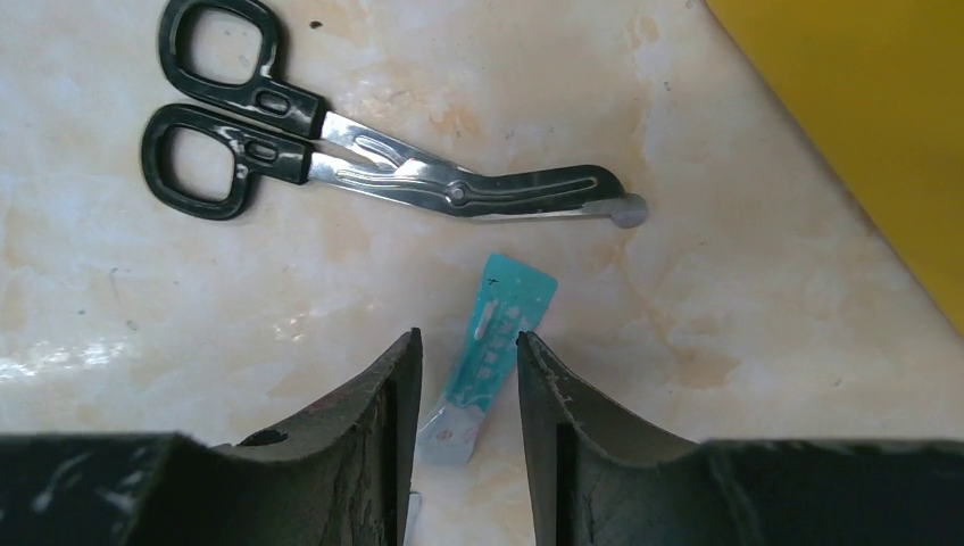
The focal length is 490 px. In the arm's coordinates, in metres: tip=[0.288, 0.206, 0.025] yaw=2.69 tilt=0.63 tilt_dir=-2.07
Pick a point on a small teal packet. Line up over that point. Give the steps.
Small teal packet: at (516, 289)
Spot straight below the gripper: (468, 334)
Error right in the picture ≈ 0.015 m
Error up in the picture ≈ 0.015 m
Picture right, in the arm's axes = (cos(yaw), sin(yaw)) = (cos(2.69), sin(2.69)) = (-0.900, 0.436)
Picture up, in the arm's axes = (-sin(yaw), cos(yaw)) = (-0.436, -0.900)
Move = error right × picture right + error up × picture up = 0.015 × (-0.900, 0.436) + 0.015 × (-0.436, -0.900) = (-0.020, -0.007) m
New position = tip + move = (0.288, 0.206) + (-0.020, -0.007) = (0.268, 0.199) m
Distance to move = √((-0.020)² + (-0.007)²) = 0.021 m
Already lined up (within 0.02 m)? 0.021 ≥ 0.02, so no
